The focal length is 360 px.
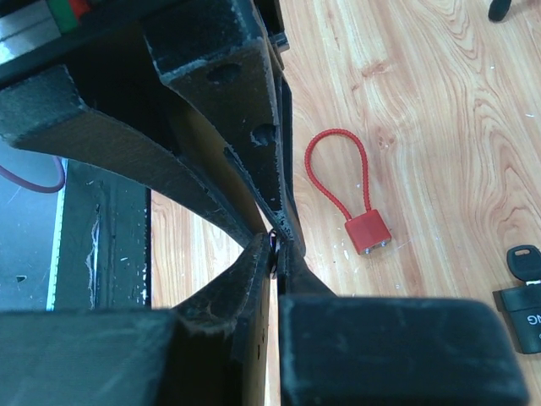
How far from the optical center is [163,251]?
1.337 feet

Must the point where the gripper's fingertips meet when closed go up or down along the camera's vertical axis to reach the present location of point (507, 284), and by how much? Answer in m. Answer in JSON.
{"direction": "down", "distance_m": 0.052}

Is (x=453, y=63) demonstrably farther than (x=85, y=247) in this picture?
No

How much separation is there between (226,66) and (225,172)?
69mm

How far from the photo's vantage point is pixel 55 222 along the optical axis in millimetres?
466

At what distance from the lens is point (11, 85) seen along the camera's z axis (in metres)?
0.076

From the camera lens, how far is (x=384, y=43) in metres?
0.405

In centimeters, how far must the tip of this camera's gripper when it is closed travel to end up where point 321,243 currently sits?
21.2

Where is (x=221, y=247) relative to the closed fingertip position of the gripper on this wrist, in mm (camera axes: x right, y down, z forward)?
(-54, 30, 237)

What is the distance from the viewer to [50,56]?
0.237ft

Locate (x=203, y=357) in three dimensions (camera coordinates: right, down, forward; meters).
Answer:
(-0.009, 0.021, 0.050)

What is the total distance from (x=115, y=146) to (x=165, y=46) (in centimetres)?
3.3

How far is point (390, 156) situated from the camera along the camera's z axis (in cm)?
36.1

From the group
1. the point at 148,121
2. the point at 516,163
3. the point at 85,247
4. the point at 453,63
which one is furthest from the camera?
the point at 85,247

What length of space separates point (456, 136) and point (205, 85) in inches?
13.13

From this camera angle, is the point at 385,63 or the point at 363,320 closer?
the point at 363,320

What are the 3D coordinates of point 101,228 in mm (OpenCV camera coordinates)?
(-199, 31, 440)

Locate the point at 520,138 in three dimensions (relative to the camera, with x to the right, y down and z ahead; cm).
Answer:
(23.5, -6.1, 32.6)

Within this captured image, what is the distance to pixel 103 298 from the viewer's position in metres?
0.410

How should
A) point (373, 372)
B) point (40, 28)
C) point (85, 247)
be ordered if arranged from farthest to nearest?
point (85, 247)
point (40, 28)
point (373, 372)

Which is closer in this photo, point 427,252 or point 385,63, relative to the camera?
point 427,252

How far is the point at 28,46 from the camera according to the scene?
7.3 centimetres

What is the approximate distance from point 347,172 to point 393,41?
167mm

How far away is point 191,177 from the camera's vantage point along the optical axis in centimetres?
11.8

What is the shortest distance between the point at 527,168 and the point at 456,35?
168mm

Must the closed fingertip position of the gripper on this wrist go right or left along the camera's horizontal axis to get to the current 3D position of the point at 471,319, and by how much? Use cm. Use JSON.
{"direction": "right", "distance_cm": 1.7}

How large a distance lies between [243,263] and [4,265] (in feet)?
1.596
